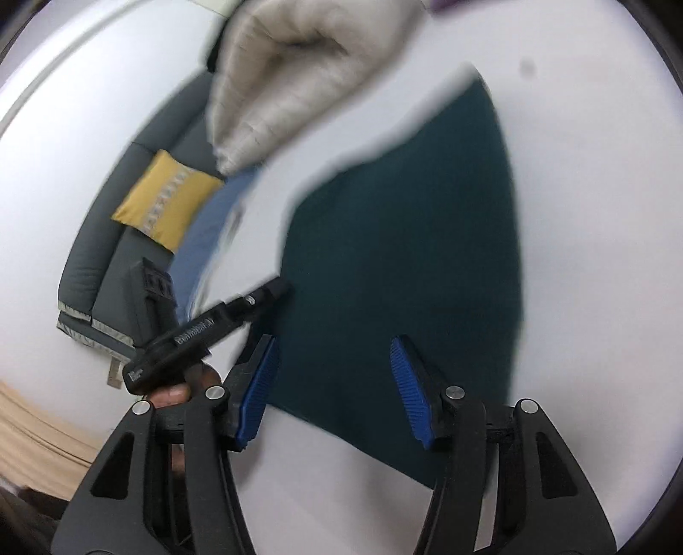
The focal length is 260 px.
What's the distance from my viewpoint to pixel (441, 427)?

Approx. 6.4 cm.

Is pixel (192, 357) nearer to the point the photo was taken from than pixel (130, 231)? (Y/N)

Y.

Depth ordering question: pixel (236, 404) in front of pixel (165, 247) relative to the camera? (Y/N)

Y.

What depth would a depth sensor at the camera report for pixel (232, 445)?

Approx. 6.2 cm.

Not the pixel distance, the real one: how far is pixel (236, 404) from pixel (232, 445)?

Approx. 1.4 cm.

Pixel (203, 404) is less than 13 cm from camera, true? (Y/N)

Y.

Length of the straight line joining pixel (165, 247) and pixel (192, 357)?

Approx. 118.5 cm.

